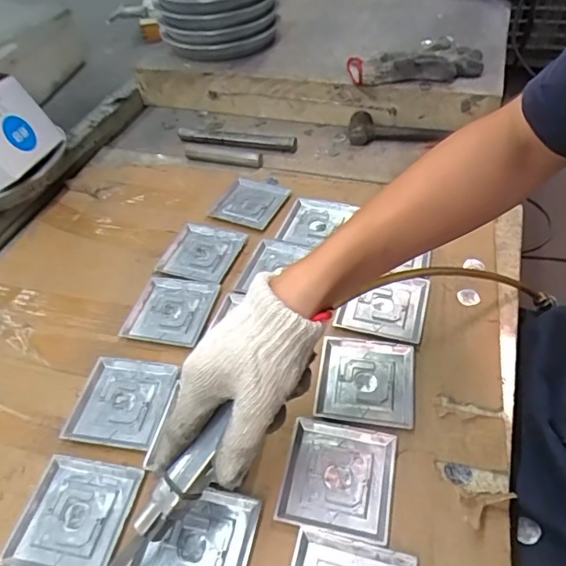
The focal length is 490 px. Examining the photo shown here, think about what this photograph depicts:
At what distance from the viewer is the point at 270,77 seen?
780mm

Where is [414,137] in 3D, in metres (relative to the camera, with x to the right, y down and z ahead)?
(0.198, -0.219, 0.730)

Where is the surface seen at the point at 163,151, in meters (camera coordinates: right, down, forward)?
(-0.195, -0.214, 0.796)

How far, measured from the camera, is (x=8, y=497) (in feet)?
1.42

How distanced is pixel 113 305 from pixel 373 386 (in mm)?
314

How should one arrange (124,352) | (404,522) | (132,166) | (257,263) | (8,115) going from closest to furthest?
(404,522), (124,352), (257,263), (8,115), (132,166)

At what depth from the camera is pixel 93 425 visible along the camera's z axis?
0.47 metres

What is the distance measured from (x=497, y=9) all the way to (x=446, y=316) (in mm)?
655

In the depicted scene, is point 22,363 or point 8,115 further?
point 8,115

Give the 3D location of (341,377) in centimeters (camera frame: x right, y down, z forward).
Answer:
(5.7, 9.2, 47.6)

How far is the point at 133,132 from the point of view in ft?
2.80

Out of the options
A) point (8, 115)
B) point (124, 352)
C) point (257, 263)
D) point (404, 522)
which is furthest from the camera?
point (8, 115)

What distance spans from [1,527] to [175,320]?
23.8cm

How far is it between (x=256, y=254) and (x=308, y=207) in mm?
105

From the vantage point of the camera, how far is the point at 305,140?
76.3 centimetres

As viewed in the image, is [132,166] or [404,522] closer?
[404,522]

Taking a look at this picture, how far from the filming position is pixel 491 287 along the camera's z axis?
52.5cm

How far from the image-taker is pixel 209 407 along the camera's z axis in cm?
34.6

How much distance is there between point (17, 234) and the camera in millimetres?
680

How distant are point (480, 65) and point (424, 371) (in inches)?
19.32

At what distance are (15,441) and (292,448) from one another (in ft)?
0.87

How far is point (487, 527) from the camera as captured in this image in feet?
1.24

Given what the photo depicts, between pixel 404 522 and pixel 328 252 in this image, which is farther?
pixel 404 522
